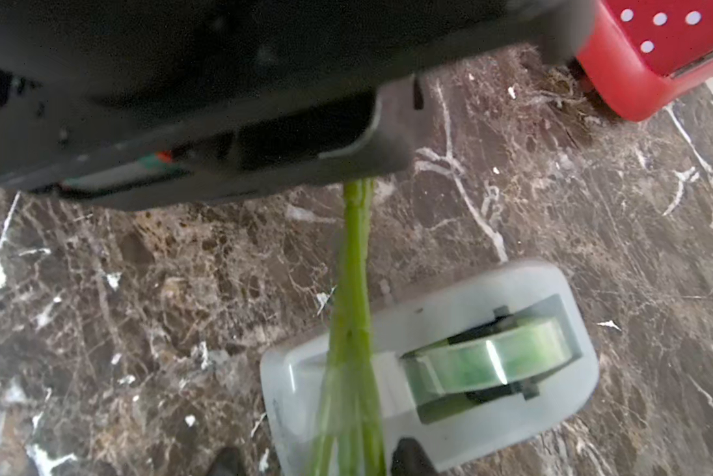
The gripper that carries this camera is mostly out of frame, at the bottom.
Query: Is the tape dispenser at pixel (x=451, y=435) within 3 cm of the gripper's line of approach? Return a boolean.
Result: false
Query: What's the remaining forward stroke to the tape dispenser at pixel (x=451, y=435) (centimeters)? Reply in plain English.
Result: For the fingertips to be even with the tape dispenser at pixel (x=451, y=435), the arm must advance 3.8 cm.
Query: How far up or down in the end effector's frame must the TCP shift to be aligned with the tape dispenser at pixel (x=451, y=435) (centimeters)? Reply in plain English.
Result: In the tool frame, the vertical correction needed to align with the tape dispenser at pixel (x=451, y=435) is 3.9 cm down.
